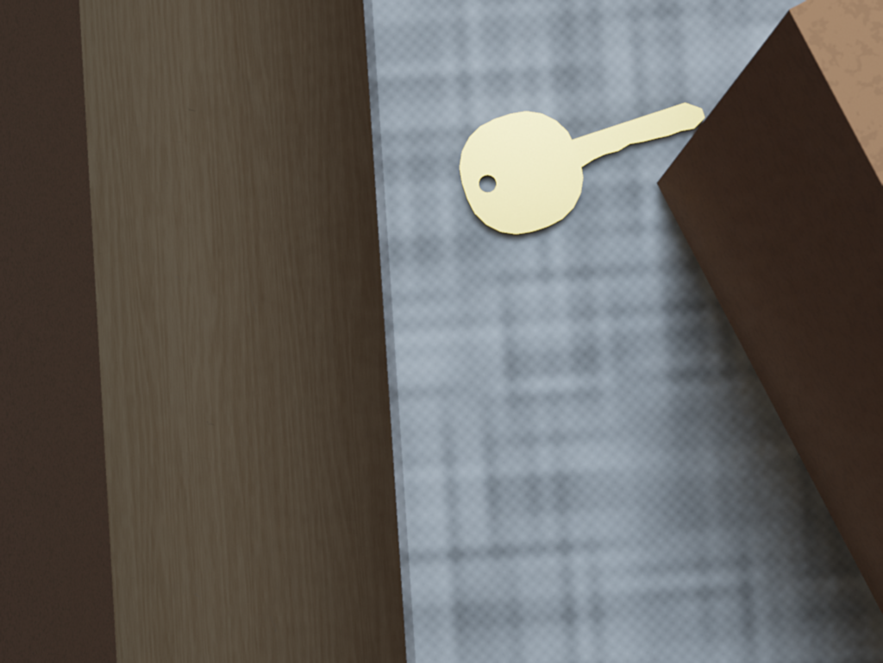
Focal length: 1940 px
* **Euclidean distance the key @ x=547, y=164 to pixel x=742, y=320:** 5.5 cm
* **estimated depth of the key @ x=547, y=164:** 42.3 cm
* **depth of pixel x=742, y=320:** 40.8 cm
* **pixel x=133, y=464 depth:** 116.3 cm
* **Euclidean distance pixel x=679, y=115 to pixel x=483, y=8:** 4.9 cm
